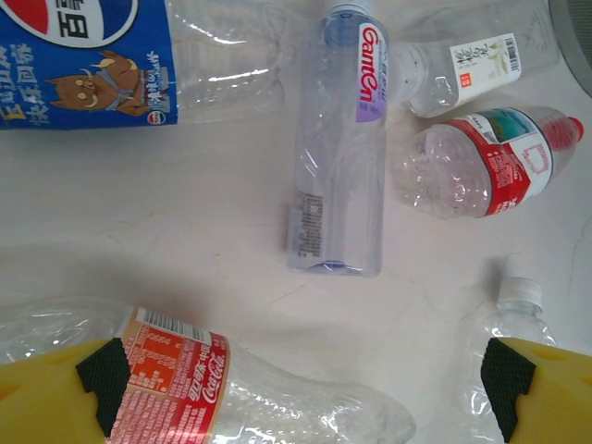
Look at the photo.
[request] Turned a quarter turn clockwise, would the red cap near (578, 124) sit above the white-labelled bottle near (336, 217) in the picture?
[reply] no
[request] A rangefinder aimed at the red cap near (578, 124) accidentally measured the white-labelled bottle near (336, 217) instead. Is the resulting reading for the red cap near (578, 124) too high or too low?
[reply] too low
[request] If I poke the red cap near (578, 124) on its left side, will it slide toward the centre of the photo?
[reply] no
